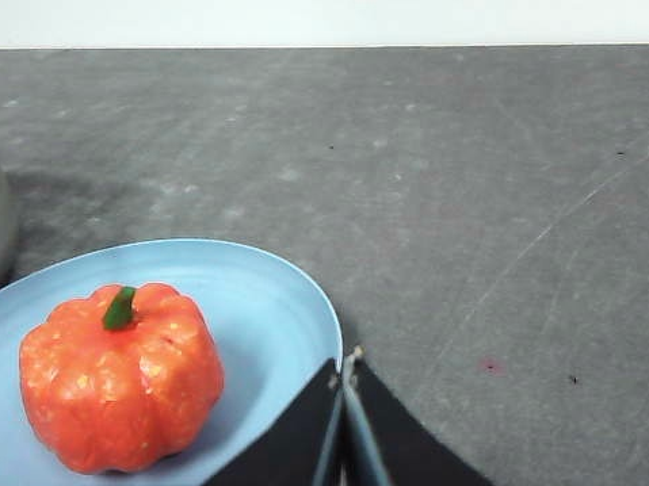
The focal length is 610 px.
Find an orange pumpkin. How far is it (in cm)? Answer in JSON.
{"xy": [121, 370], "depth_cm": 22.9}
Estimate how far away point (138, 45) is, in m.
0.810
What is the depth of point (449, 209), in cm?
41.8
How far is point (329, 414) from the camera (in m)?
0.101
